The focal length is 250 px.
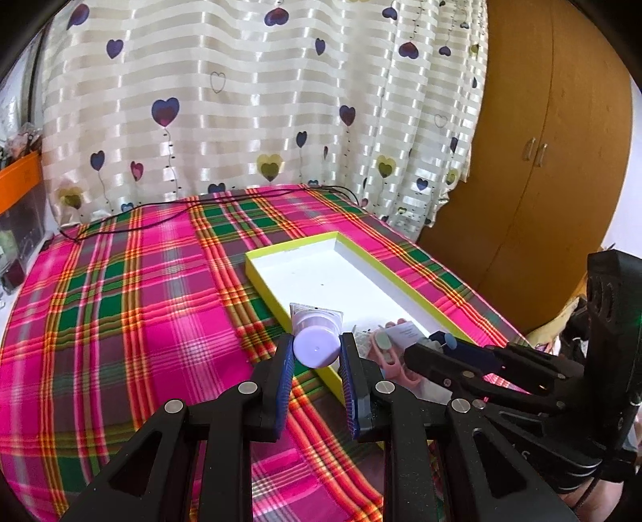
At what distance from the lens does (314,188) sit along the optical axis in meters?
0.623

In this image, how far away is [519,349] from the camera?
138 millimetres

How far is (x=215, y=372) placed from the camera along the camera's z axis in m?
0.204

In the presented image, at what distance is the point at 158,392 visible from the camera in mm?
171

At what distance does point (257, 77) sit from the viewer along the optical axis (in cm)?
43.0

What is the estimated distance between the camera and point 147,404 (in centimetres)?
15.9

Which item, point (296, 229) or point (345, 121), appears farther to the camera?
point (345, 121)

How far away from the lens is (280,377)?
87 mm

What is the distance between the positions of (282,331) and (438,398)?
176 mm

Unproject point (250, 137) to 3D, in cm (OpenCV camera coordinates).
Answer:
(-16.5, -33.1, 51.2)

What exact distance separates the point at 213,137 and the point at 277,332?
464 millimetres

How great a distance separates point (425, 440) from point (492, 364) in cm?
12.1

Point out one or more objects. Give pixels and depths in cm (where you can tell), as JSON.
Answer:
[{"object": "container", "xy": [265, 285], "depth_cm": 26.2}, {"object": "pale lilac tube", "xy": [317, 341], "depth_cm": 11.3}, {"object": "heart-print curtain", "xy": [240, 100], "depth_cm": 44.1}, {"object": "black cable", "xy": [142, 228]}]

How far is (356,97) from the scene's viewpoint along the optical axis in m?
0.567

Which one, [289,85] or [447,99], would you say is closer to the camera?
[289,85]

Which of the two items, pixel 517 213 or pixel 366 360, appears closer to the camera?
pixel 366 360

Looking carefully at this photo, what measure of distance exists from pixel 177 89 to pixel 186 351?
499 mm

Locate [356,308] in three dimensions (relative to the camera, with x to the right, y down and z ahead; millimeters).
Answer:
(44, 39, 297)
